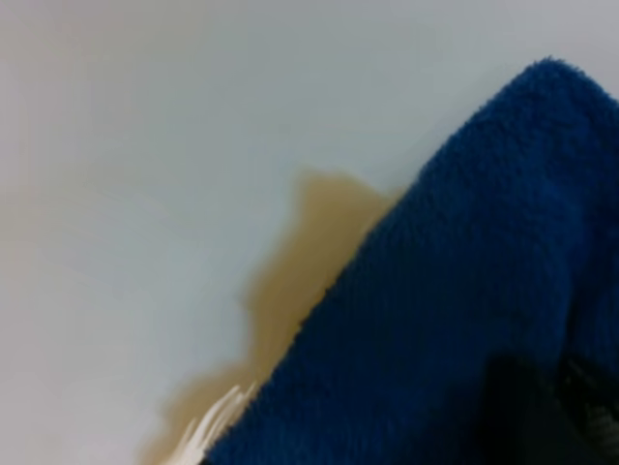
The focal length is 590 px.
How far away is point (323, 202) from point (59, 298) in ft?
0.207

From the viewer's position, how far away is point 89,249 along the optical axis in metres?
0.132

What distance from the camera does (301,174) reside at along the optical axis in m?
0.140

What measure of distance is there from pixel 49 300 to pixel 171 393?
1.31 inches

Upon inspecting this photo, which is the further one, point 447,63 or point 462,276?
point 447,63

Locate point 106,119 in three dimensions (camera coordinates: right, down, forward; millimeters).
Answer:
(-46, -27, 137)

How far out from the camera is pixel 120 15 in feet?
0.466

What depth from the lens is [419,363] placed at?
0.113 metres

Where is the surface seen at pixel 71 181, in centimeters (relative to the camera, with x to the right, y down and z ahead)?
(-5.3, -1.3, 13.4)

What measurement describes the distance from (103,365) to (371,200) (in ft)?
0.236

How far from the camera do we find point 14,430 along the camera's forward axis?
0.406 ft

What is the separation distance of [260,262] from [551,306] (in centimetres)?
6.2

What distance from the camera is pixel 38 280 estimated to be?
0.130 metres

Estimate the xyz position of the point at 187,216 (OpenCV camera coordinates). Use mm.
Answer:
(-27, -5, 135)

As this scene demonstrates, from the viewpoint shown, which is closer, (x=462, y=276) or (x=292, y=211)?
(x=462, y=276)

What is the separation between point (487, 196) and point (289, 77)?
0.056 metres

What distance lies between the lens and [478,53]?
151 millimetres

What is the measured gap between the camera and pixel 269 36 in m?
0.145

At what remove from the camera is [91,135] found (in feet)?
0.447

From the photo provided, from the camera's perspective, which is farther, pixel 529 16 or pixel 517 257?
pixel 529 16
